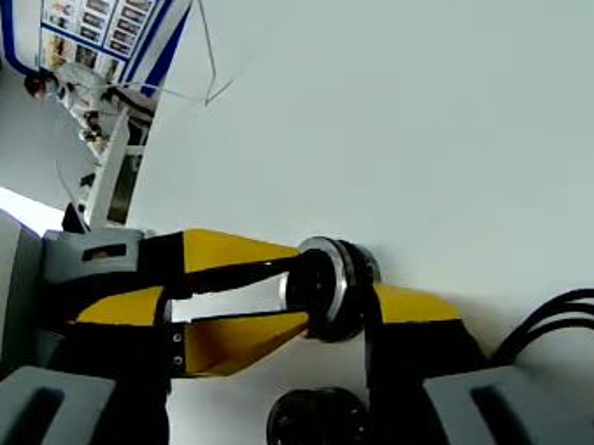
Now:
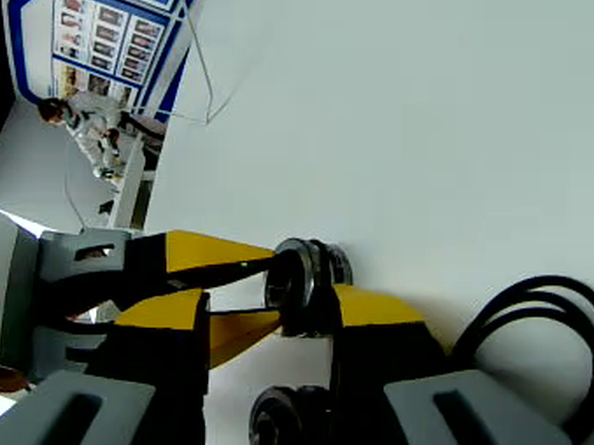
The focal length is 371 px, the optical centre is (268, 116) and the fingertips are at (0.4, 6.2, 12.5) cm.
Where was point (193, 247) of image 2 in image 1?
[213, 247]
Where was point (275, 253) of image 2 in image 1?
[299, 252]
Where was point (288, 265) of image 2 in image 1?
[313, 265]
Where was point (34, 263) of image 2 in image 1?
[37, 263]
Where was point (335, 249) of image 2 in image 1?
[362, 249]
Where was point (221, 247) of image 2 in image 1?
[243, 246]
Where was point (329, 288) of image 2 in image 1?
[368, 287]
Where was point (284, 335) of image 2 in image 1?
[308, 337]
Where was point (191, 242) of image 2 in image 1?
[211, 241]
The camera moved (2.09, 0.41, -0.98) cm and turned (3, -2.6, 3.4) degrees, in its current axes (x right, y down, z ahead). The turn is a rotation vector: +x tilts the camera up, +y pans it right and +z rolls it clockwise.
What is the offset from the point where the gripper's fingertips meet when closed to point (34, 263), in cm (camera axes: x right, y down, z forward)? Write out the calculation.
Same point in image 1: (37, 263)
Lens distortion: too large to triangulate
Depth by eye ≈ 14.6 cm
Right of the camera ≈ -11.6 cm
Down from the camera ≈ 7.3 cm
Offset = (right, down, depth) - fingertips = (-11.6, 7.3, 14.6) - (0.4, 6.2, 12.5) = (-12.0, 1.1, 2.1) cm
Would the fingertips close on that exact spot? no
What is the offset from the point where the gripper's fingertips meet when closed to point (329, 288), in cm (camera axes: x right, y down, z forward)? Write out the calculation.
Same point in image 1: (368, 287)
Lens distortion: too large to triangulate
Depth by eye ≈ 10.8 cm
Right of the camera ≈ 2.0 cm
Down from the camera ≈ 5.5 cm
Offset = (right, down, depth) - fingertips = (2.0, 5.5, 10.8) - (0.4, 6.2, 12.5) = (1.6, -0.7, -1.7) cm
Would the fingertips close on that exact spot? yes
